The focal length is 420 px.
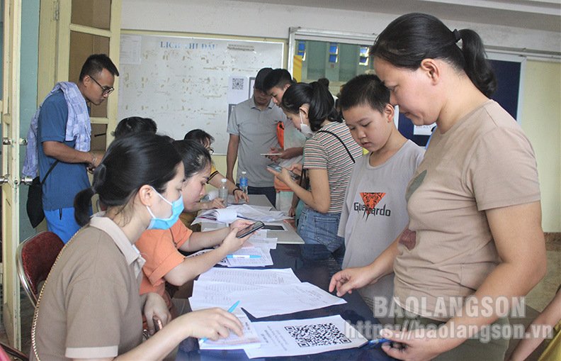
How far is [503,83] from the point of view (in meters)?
4.93

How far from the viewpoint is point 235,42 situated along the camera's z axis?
4.26 meters

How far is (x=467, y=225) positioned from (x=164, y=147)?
0.74 m

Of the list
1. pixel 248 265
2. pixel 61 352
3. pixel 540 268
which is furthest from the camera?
pixel 248 265

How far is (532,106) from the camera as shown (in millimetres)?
5035

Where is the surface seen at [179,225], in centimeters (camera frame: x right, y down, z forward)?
(-43, 19, 181)

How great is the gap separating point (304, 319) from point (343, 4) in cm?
386

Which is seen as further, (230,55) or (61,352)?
(230,55)

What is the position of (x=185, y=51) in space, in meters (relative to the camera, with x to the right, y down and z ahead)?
(-0.94, -1.29, 4.21)

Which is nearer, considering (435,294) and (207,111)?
(435,294)

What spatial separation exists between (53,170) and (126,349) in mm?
1562

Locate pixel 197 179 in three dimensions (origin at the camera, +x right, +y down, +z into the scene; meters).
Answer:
(-0.34, -0.01, 1.73)

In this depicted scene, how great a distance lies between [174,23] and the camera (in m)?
4.14

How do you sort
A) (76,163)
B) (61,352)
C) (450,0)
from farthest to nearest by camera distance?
(450,0) → (76,163) → (61,352)

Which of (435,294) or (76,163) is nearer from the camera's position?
(435,294)

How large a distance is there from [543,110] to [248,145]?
378 centimetres

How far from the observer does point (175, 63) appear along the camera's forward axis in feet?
13.8

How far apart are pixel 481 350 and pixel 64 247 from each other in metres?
0.93

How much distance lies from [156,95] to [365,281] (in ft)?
11.7

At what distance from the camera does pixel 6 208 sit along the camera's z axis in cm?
220

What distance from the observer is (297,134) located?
2.94 metres

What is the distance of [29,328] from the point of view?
2426 mm

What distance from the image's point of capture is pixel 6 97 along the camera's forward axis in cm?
215
